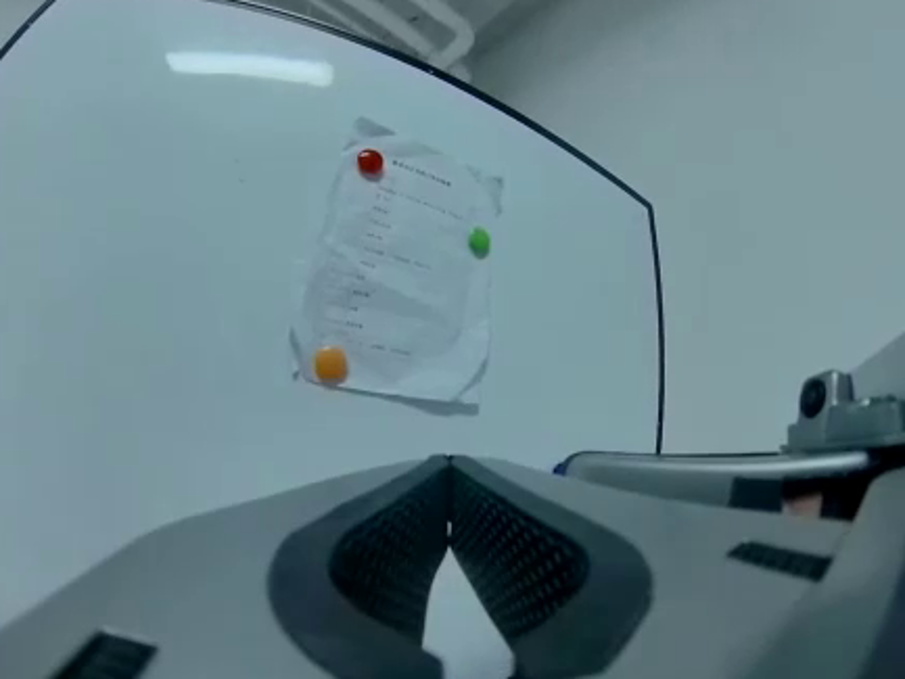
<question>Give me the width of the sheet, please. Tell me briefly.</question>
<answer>About 7.8 inches, judging by the image.</answer>
